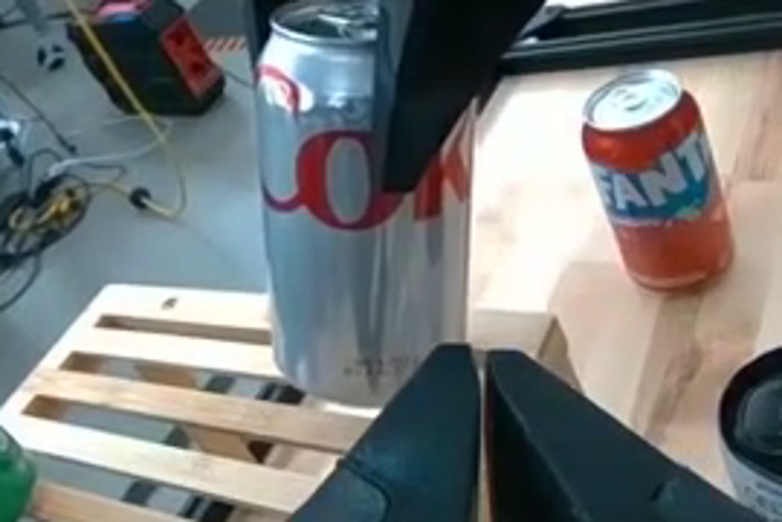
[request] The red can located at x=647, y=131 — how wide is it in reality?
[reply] 2.4 inches.
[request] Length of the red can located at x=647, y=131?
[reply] 5.0 inches.
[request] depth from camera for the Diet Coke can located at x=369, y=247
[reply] 10.7 inches.
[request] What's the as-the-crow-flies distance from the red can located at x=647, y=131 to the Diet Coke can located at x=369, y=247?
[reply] 10.4 inches.
